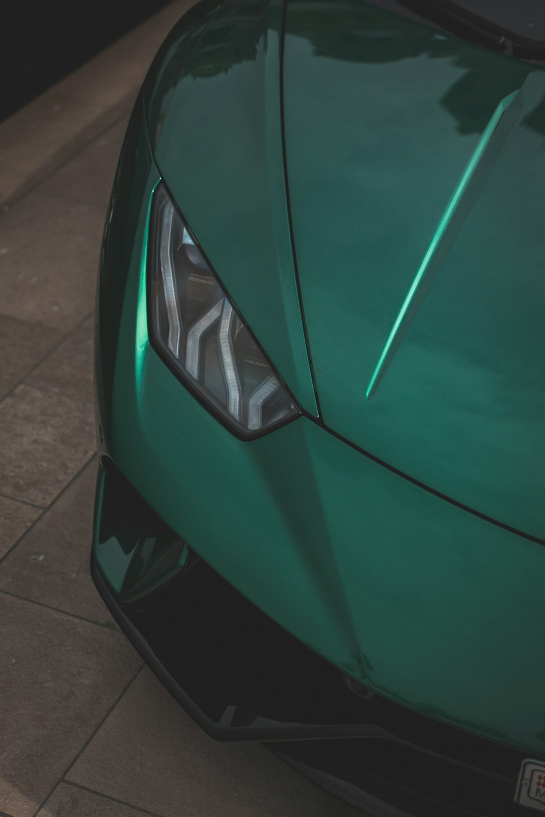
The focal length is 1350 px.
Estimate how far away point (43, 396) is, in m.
3.561
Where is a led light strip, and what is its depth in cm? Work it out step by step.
Location: (169, 279)
Opposite edges: (166, 202), (176, 354)
Size in the image = sqrt((176 - 166)**2 + (354 - 202)**2) = 152 px
Physical size ~ 28.4 cm
Depth = focal length * physical size / size in the image = 1350 * 28.4 / 152 = 252.2 cm
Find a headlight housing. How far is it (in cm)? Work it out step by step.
Location: (207, 331)
Opposite edges: (155, 191), (261, 431)
Size in the image = sqrt((261 - 155)**2 + (431 - 191)**2) = 262 px
Physical size ~ 47.7 cm
Depth = focal length * physical size / size in the image = 1350 * 47.7 / 262 = 245.8 cm
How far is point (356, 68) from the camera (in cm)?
279.5
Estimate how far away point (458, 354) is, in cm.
234.2
